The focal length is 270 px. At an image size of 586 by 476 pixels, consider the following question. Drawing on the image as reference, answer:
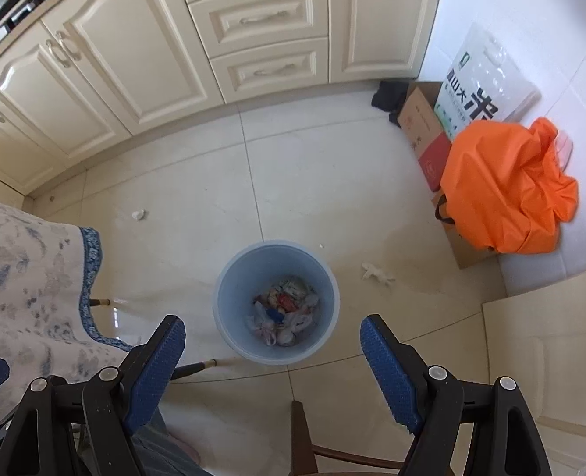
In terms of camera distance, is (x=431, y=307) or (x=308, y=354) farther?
(x=431, y=307)

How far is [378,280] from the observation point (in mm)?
746

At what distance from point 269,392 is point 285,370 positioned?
79 mm

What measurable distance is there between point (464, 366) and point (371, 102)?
40.00 inches

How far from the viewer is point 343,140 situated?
2.991ft

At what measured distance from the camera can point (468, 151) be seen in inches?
17.52

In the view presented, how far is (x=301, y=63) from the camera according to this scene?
799mm

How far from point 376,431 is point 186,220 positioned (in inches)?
34.88

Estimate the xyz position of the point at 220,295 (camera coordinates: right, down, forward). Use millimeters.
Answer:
(-141, 112, 505)

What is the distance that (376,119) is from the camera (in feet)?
3.080

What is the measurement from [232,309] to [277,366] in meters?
0.240

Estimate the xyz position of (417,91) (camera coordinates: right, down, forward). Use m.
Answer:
(0.412, -0.473, 0.718)

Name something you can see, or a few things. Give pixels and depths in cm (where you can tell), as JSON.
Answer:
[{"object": "blue-flowered cloth", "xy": [5, 282]}, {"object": "wooden chair", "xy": [307, 449], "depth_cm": 38.9}, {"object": "orange bag", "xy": [509, 190]}, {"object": "crumpled white tissue", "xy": [378, 273], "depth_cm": 73.5}, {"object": "light blue bin", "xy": [277, 302], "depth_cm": 70.4}, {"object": "rice sack", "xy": [483, 80]}]

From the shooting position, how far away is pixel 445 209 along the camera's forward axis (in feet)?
1.801

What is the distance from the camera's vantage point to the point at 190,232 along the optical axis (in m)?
0.828

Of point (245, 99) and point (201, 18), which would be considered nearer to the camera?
point (201, 18)

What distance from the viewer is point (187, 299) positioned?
29.78 inches

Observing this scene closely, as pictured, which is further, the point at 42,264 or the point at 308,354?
the point at 308,354
